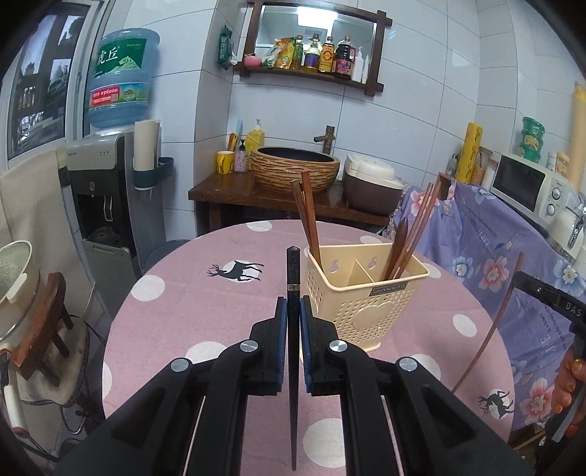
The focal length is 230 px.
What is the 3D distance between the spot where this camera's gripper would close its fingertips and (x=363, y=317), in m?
0.141

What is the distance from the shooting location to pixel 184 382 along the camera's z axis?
0.054m

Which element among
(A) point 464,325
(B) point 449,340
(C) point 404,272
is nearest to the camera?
(C) point 404,272

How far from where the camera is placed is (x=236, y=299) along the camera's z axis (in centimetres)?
36.8

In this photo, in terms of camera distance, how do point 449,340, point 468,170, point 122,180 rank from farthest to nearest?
point 468,170 → point 122,180 → point 449,340

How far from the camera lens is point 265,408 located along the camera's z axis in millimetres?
216

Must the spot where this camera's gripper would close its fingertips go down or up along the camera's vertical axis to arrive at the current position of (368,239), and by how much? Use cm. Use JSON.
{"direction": "up", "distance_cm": 5.4}

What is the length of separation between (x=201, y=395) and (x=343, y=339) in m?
0.229

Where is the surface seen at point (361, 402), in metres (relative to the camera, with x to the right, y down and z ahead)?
(0.018, 0.042, 0.048)

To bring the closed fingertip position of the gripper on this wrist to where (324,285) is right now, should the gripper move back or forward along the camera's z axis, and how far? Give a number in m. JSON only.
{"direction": "forward", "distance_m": 0.073}

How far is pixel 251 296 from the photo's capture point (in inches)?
14.95

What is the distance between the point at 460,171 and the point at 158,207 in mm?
1540

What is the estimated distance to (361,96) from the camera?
3.150 ft

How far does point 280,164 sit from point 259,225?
29.1 cm

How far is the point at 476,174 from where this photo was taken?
0.899 m

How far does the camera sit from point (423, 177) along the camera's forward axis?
1.177 meters

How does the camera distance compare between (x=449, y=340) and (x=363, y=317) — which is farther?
(x=449, y=340)

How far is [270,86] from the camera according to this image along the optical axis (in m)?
0.953

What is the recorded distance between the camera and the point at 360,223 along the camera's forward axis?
2.799 feet

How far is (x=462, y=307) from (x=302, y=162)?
0.673m

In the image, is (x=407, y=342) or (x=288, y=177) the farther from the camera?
(x=288, y=177)

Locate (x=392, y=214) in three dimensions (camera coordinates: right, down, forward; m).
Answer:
(0.396, -0.125, 0.840)

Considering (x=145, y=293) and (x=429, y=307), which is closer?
(x=145, y=293)

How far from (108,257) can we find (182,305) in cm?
65.7

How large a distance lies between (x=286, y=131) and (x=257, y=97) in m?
0.249

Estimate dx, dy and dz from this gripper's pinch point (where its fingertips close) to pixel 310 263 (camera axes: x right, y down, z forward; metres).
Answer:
(0.018, -0.016, 0.103)

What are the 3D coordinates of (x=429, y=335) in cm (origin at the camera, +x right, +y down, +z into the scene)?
(25.1, 16.6, 33.8)
